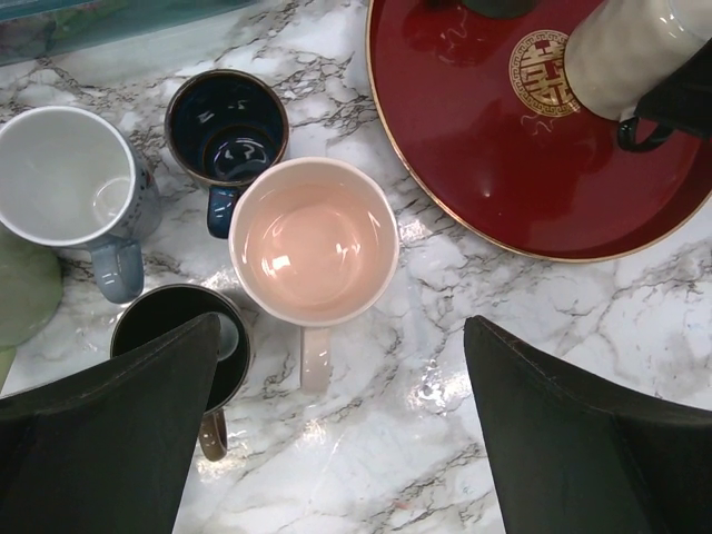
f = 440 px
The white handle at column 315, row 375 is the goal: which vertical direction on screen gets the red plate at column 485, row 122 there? down
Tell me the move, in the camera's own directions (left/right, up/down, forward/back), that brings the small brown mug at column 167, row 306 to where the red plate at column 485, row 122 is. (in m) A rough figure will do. right 0.20 meters, up 0.13 meters, forward 0.10 meters
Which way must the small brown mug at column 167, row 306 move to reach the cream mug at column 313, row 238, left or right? right
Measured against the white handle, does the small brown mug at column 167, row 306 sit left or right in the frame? left
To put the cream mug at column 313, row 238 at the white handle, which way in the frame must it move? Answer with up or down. down
